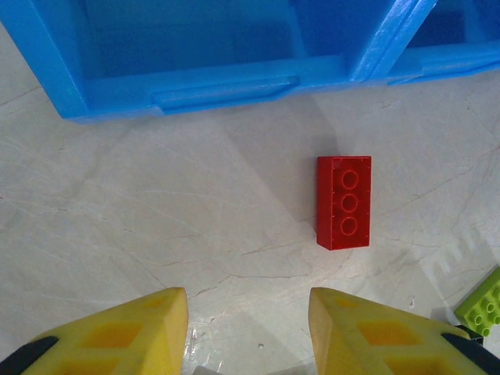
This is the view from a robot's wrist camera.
Input: After mirroring the image top-to-bottom, on which side of the gripper, left or right, would the cropped lime brick seen at column 485, row 301 sit? Return JSON.
Output: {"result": "right"}
Input: Suppose the picture is drawn on a screen starting at its bottom row. Which shows up first, the cropped lime brick seen at column 485, row 301 or the loose red brick seen at column 343, row 201? Return JSON.
Output: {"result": "the cropped lime brick"}
Input: Project the centers of the loose red brick seen at column 343, row 201 and the cropped lime brick seen at column 485, row 301 onto the image's horizontal axis. Which end of the resulting interval, left or right, comes from the cropped lime brick seen at column 485, row 301? Return JSON.
Output: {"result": "right"}
Input: If you ran np.fliplr on the photo, which side would the loose red brick seen at column 343, row 201 appear on, right or left? Return JSON.
Output: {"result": "left"}
